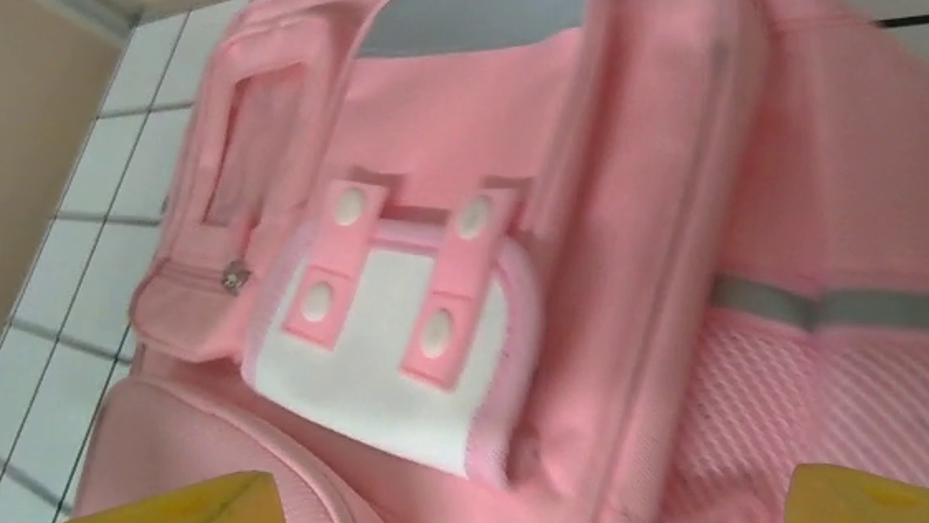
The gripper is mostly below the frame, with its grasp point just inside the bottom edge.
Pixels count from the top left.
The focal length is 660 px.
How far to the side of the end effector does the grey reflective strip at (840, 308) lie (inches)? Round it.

Right 3 in

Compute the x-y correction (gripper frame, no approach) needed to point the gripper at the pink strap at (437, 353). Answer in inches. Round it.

Left 1 in, then down 1 in

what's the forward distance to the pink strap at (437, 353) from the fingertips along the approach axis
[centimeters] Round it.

8 cm

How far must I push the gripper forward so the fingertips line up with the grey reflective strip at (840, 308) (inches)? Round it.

3 in

